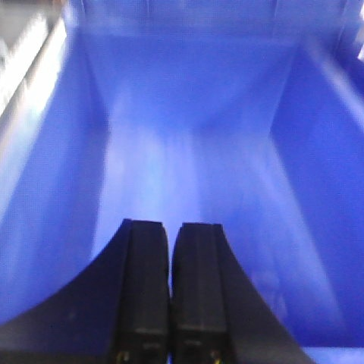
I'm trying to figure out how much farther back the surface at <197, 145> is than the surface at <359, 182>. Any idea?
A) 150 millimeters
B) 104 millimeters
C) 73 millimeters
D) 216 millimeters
D

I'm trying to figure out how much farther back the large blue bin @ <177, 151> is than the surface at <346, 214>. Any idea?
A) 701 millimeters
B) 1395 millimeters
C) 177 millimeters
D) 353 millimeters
C

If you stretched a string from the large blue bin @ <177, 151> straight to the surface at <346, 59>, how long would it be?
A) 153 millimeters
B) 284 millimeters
B

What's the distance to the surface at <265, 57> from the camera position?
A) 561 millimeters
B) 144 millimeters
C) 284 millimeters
A

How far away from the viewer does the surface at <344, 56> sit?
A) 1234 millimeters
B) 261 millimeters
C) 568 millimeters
C

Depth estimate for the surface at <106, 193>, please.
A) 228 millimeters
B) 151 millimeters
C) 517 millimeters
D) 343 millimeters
C

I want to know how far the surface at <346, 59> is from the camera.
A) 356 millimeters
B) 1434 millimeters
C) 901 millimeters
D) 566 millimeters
D

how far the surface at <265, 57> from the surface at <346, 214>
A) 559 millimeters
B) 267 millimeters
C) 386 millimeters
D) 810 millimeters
B

